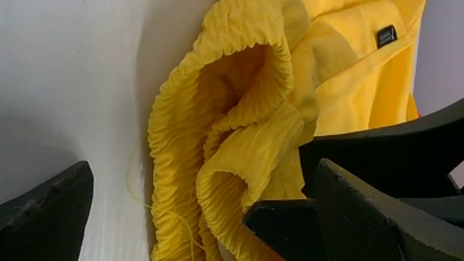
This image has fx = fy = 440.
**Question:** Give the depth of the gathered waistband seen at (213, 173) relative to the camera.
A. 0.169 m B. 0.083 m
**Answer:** A. 0.169 m

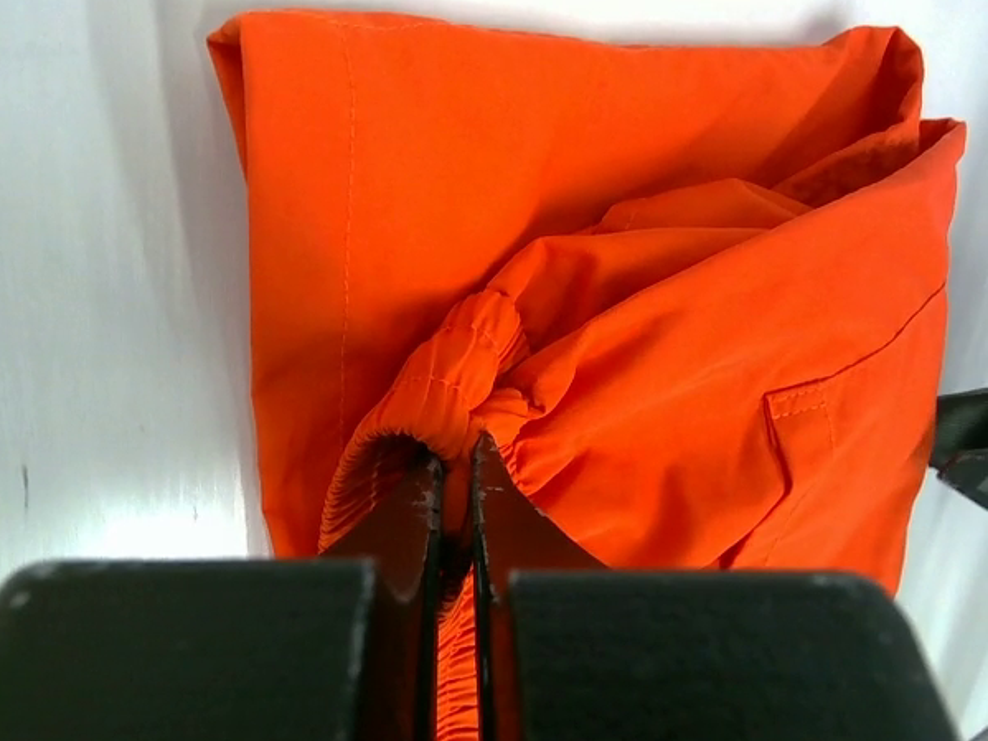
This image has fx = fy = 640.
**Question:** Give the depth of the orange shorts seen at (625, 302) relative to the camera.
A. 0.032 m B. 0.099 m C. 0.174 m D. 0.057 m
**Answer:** C. 0.174 m

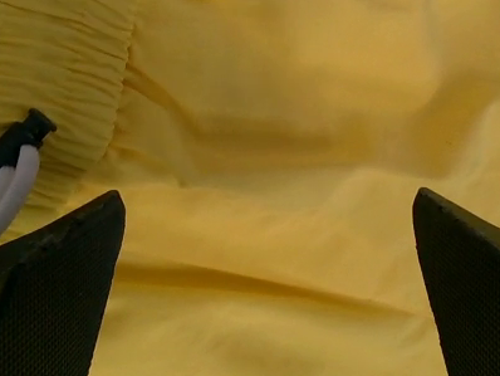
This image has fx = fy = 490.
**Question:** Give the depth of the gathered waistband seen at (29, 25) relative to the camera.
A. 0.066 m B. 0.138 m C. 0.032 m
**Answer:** B. 0.138 m

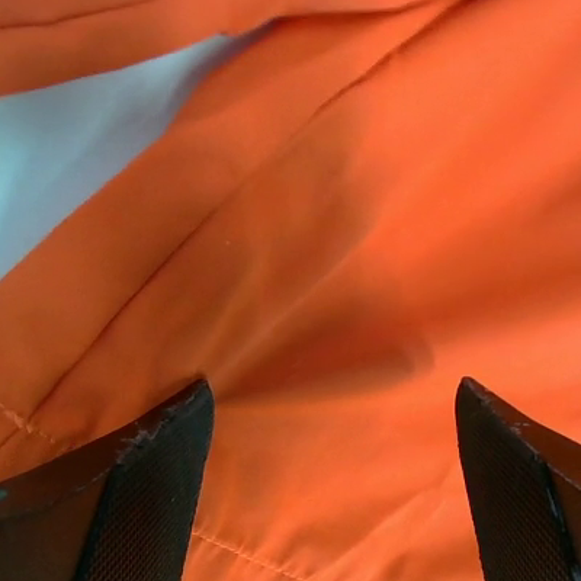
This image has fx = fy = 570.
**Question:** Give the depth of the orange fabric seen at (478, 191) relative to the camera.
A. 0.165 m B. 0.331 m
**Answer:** A. 0.165 m

